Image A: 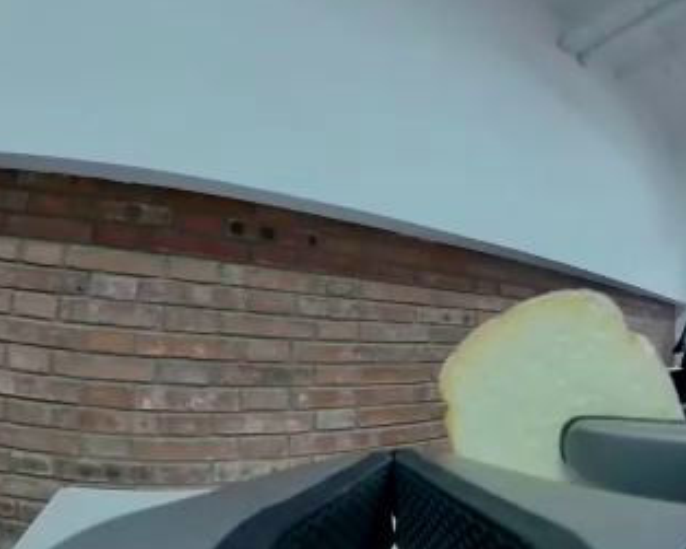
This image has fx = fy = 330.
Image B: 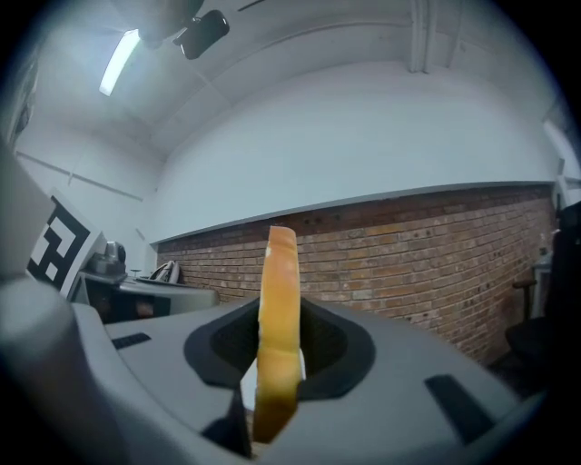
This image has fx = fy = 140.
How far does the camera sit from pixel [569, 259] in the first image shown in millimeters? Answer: 1095
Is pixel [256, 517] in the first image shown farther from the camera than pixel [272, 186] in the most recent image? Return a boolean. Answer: False
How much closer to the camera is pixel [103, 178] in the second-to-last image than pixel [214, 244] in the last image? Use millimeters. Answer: 433
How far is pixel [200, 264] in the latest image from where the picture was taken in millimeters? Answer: 1155
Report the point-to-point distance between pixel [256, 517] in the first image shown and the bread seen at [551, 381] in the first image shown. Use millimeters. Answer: 134
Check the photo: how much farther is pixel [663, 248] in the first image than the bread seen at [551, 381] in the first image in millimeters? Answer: 1492
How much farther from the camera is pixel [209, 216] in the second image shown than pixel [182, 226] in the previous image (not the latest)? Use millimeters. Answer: 259
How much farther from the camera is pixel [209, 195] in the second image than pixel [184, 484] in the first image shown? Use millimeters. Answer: 408
